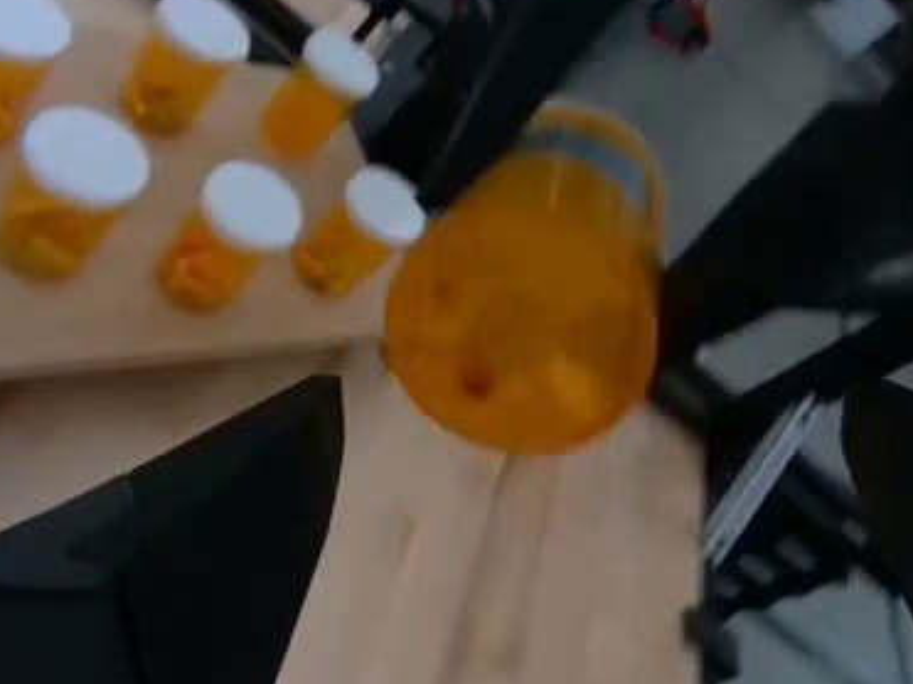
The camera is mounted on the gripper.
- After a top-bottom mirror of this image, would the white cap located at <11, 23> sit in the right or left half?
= left
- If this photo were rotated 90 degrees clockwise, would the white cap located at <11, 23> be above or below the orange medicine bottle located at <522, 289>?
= above
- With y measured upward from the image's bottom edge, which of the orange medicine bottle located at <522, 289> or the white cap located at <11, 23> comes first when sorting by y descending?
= the white cap
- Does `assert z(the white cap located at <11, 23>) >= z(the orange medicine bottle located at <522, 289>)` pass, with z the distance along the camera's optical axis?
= yes
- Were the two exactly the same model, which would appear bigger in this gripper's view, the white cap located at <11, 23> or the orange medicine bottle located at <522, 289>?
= the orange medicine bottle
